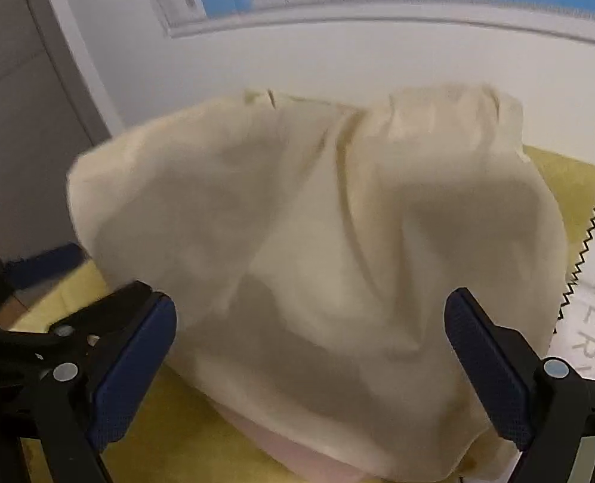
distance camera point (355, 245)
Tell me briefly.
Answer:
From the lens, point (355, 245) is about 17.3cm away.
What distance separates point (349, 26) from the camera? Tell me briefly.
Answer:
From where the picture was taken, point (349, 26) is about 28.7cm away.
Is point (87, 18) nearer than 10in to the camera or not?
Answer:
no
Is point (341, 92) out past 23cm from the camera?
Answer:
yes
